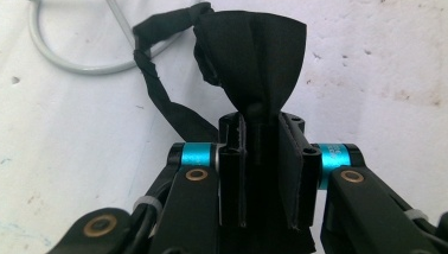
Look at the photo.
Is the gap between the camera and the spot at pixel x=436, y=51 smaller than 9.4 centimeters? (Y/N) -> N
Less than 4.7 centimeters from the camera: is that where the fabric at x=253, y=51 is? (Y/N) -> N
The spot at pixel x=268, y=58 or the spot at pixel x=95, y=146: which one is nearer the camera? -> the spot at pixel x=268, y=58
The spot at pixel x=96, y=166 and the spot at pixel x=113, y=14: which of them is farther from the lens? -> the spot at pixel x=113, y=14
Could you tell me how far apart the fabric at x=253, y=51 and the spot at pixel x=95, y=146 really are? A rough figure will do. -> 13 centimeters
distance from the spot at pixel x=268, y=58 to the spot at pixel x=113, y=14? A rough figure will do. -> 16 centimeters
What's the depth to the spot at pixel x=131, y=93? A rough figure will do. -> 17 centimeters
